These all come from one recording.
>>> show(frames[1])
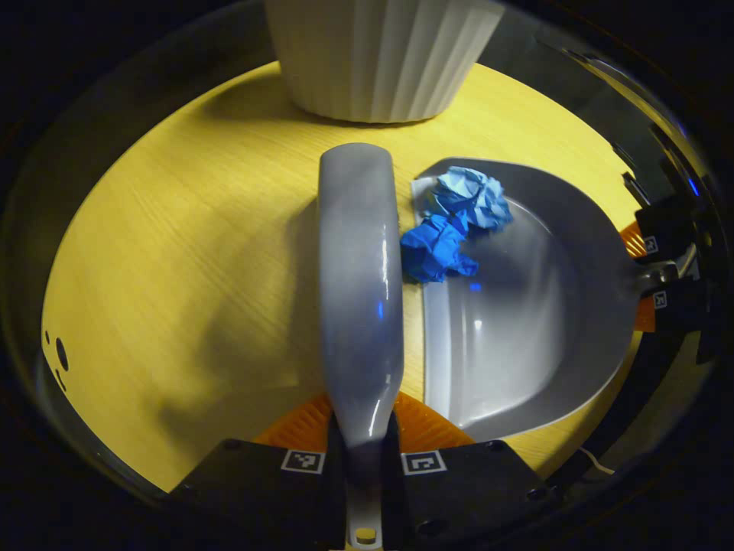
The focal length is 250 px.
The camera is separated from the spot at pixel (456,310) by 14cm.
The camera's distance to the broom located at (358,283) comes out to 9cm.
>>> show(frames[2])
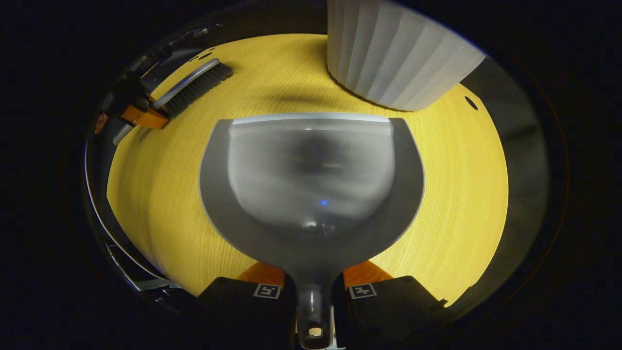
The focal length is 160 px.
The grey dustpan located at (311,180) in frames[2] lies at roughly 15cm from the camera.
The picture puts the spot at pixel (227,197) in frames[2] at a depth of 13cm.
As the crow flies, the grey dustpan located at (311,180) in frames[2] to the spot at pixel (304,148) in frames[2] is 4cm.
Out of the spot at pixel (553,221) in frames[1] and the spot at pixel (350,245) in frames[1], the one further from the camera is the spot at pixel (553,221) in frames[1].
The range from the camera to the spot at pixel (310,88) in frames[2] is 18cm.
